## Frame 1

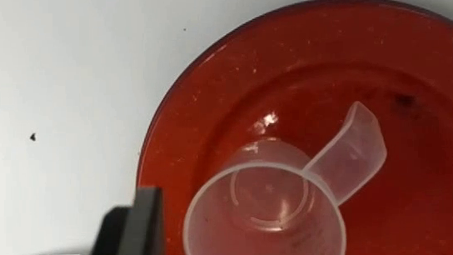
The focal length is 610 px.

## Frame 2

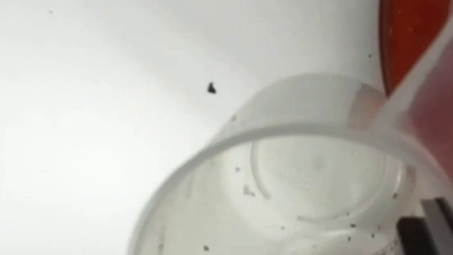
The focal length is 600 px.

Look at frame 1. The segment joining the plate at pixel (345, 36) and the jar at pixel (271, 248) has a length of 5.5 inches.
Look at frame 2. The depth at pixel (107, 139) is 12.1 inches.
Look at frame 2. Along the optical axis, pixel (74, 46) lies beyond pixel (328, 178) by 3.1 inches.
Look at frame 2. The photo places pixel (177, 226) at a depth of 7.7 inches.
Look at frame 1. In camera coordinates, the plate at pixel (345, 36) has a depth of 14.0 inches.
